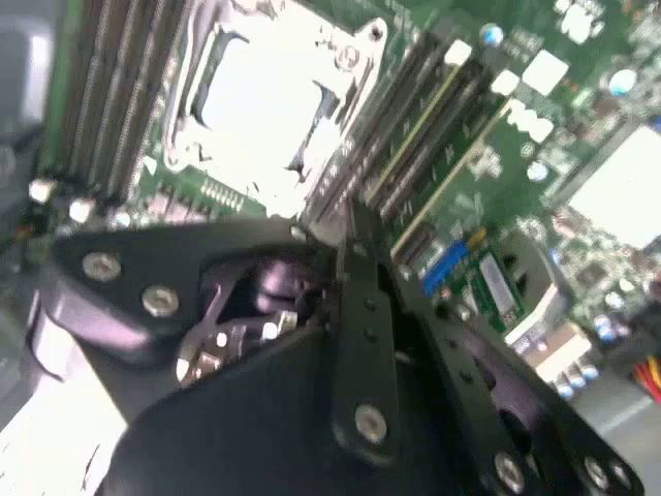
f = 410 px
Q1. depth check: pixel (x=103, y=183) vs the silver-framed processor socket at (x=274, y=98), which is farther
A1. Pixel (x=103, y=183).

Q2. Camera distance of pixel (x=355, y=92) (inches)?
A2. Approximately 6.7 in.

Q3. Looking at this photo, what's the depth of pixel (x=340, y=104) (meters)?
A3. 0.173 m or so.

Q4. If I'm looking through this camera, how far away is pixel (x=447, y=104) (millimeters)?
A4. It's 169 mm away.

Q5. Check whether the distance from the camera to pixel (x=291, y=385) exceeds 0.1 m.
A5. no

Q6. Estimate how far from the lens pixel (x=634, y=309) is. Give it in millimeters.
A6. 213 mm from the camera.

